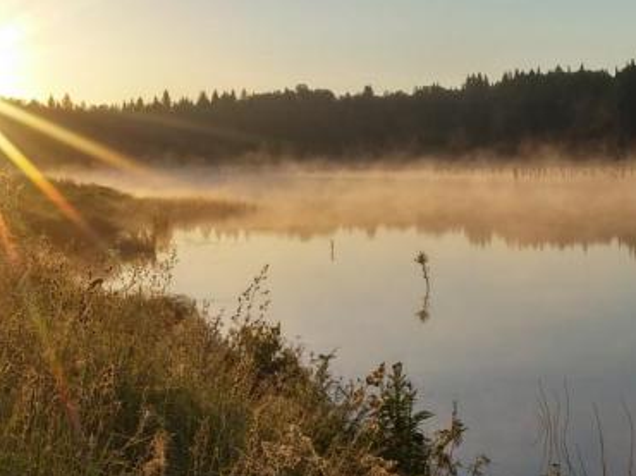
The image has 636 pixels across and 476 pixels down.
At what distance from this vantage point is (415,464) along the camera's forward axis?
23.7 ft

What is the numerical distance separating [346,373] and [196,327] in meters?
2.28

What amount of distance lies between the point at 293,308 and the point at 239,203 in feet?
111

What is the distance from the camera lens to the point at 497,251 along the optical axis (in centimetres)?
2702

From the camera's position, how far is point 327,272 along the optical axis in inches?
955

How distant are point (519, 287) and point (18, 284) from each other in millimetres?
13618

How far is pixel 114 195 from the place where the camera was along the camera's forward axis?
46.0 meters

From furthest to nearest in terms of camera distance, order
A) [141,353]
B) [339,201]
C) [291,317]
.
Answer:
[339,201] > [291,317] > [141,353]

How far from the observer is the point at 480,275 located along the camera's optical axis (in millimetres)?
22221

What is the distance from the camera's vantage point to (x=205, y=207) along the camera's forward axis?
159ft

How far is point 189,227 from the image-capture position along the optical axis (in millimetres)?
38173

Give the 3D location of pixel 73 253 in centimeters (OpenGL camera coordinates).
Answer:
(-659, -38, -2445)

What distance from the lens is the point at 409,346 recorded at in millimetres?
14473

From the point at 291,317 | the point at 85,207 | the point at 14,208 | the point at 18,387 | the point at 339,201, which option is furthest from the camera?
the point at 339,201

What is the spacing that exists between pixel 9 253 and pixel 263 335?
370 centimetres

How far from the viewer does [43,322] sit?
24.6ft

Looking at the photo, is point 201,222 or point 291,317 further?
point 201,222

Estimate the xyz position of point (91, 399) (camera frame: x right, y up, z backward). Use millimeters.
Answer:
(-1364, -974, -5554)

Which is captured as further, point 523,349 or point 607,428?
point 523,349

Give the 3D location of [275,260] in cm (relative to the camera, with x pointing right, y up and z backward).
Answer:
(-126, -66, -2729)

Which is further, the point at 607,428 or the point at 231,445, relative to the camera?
the point at 607,428

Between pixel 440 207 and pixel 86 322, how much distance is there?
3884 centimetres

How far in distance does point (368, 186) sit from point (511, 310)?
169 feet
